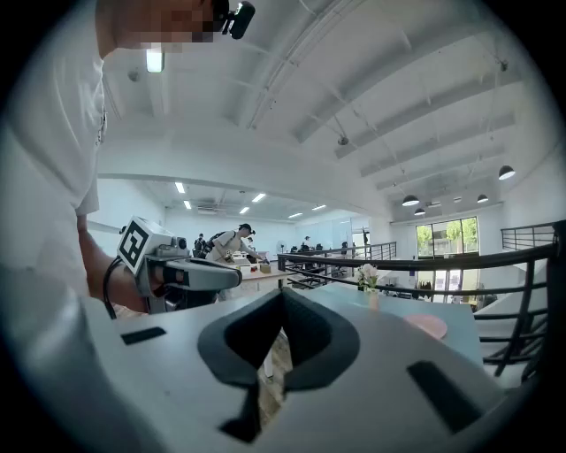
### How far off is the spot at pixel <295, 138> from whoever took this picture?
Approx. 295 cm

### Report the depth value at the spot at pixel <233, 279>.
Approx. 17 cm

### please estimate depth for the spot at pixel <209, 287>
Approx. 16 cm

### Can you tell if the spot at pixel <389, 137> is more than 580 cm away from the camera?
Nope

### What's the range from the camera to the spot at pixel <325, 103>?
Approx. 196 cm

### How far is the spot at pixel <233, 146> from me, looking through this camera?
Approx. 213 cm

